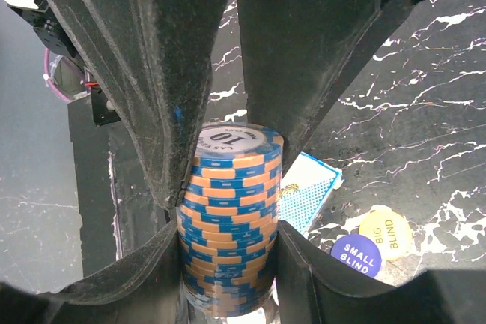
Operator: Do you know how wide the yellow round button is in centimeters? Return JSON.
Robot: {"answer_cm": 5.0}
